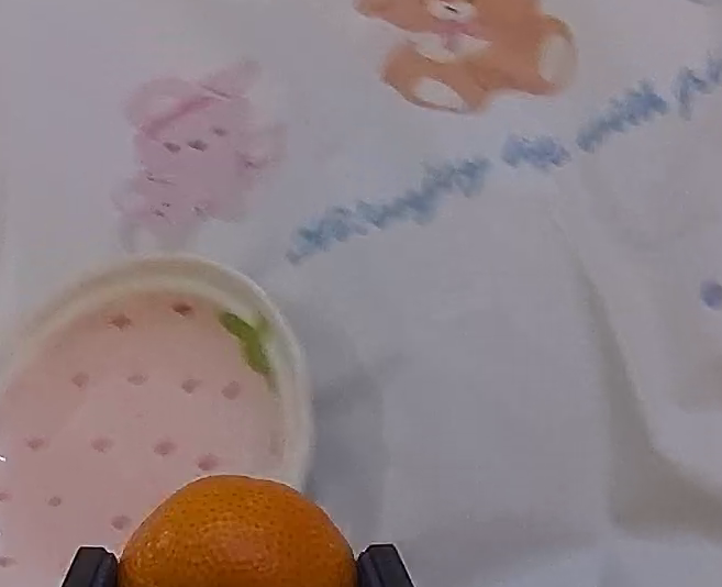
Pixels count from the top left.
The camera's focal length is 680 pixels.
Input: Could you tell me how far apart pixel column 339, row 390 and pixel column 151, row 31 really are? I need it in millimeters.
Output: 333 millimetres
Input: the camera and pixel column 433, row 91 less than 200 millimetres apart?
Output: no
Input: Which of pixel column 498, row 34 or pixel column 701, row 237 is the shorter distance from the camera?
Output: pixel column 701, row 237
